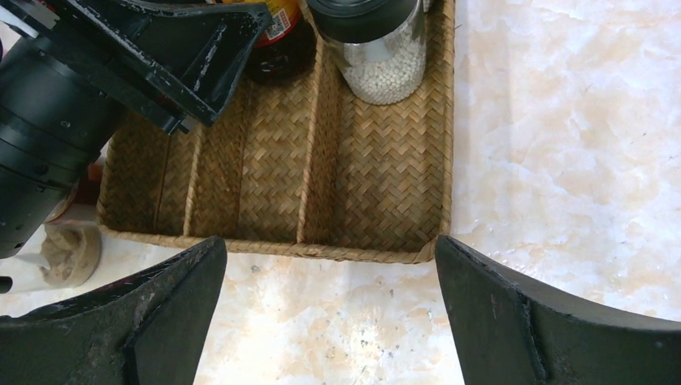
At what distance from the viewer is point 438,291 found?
0.246 m

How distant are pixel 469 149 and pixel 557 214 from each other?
0.073 m

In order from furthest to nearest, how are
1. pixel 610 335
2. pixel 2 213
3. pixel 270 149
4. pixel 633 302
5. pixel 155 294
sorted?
pixel 270 149, pixel 633 302, pixel 2 213, pixel 155 294, pixel 610 335

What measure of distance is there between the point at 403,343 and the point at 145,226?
23.4 centimetres

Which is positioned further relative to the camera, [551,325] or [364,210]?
[364,210]

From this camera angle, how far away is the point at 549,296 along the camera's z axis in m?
0.084

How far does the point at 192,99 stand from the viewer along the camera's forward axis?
193 millimetres

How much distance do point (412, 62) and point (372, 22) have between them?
0.201 feet

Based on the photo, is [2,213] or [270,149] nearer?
[2,213]

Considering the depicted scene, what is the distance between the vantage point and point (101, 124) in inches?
7.36

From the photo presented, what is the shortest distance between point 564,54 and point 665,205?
0.395 ft

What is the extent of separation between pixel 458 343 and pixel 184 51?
0.195m

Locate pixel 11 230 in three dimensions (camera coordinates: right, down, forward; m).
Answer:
(-0.170, 0.019, 0.179)

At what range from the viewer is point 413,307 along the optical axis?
9.79 inches

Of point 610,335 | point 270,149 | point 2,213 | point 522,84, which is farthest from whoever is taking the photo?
point 270,149

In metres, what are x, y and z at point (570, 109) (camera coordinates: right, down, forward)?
(0.160, -0.058, 0.244)

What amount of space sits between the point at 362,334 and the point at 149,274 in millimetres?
189

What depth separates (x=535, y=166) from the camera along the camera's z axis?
0.798 ft

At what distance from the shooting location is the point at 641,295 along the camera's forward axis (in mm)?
214

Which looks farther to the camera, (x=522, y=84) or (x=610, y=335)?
(x=522, y=84)

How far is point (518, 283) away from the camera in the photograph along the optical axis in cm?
9.3

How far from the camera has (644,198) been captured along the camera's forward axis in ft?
0.730

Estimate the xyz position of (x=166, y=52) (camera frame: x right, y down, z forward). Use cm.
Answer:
(-9.1, -7.4, 18.4)
